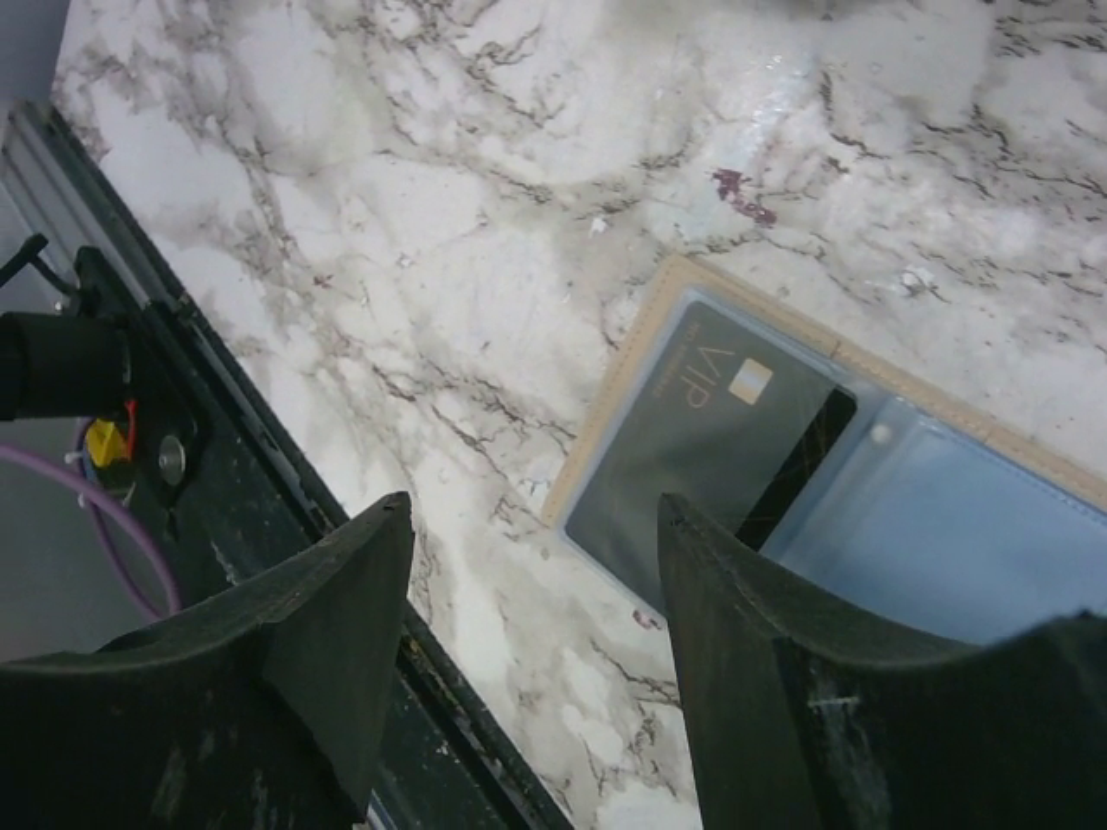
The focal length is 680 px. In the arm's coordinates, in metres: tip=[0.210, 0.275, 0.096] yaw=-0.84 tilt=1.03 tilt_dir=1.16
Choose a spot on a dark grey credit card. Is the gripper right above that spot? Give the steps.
Dark grey credit card: pixel (732, 422)
Spot straight below the gripper: (688, 483)
Error right in the picture: about 0.021 m
Error up in the picture: about 0.019 m
Picture right, in the arm's axes = (cos(yaw), sin(yaw)) = (cos(-0.84), sin(-0.84)) = (0.667, -0.745)
Picture up, in the arm's axes = (-sin(yaw), cos(yaw)) = (0.745, 0.667)
Move = error right * picture right + error up * picture up = 0.021 * (0.667, -0.745) + 0.019 * (0.745, 0.667) = (0.028, -0.003) m
Target = tip + move = (0.210, 0.275) + (0.028, -0.003) = (0.238, 0.272) m
Distance to move = sqrt(0.028^2 + (-0.003)^2) = 0.028 m
Lined up (within 0.02 m)? 0.028 >= 0.02, so no
